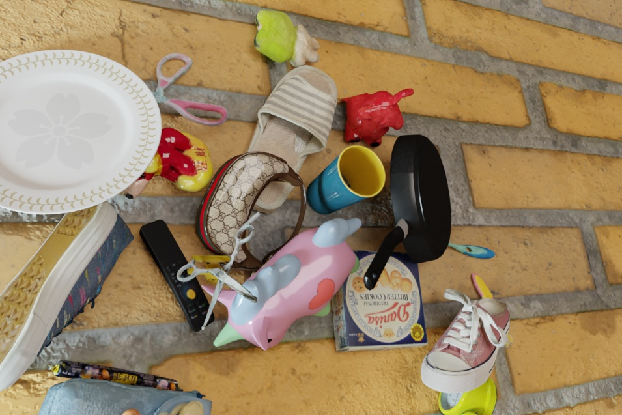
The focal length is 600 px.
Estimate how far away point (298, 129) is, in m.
0.89
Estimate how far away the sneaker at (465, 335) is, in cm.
90.5
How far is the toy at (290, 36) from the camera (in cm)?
97.6
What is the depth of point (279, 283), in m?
0.71
